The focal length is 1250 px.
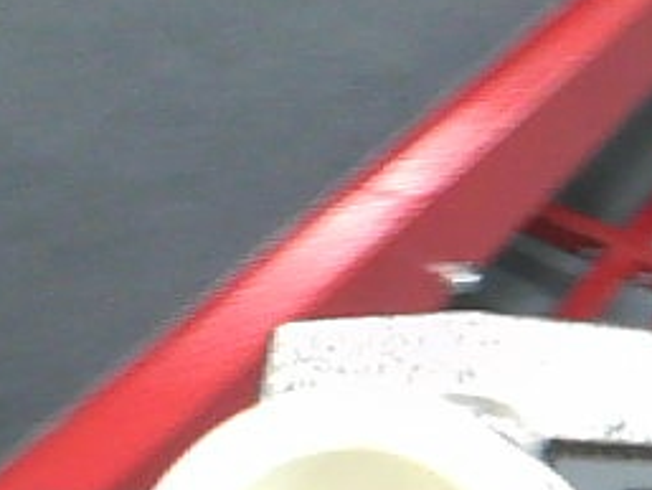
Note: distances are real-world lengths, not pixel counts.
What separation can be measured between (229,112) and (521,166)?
0.16 m

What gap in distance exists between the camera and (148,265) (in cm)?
52.5

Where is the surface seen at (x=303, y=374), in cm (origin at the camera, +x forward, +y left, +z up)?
(14.6, 0.3, -1.5)

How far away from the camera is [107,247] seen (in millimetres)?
529

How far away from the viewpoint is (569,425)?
13.2 centimetres

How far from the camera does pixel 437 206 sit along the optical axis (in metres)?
0.56

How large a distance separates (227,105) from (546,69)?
164mm

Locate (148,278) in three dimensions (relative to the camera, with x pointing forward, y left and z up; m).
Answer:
(0.520, 0.073, -0.014)

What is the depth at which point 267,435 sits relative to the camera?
105 millimetres

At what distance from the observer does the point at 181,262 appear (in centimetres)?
53.1

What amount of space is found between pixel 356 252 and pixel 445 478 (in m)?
0.41

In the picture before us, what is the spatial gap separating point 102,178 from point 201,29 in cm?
14.2

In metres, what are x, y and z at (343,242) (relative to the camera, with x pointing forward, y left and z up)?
(0.509, -0.007, 0.001)

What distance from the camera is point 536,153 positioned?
66.7cm

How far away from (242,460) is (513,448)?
22mm

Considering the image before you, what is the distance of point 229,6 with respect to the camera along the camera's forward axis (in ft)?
2.29

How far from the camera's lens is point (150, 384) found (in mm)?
447
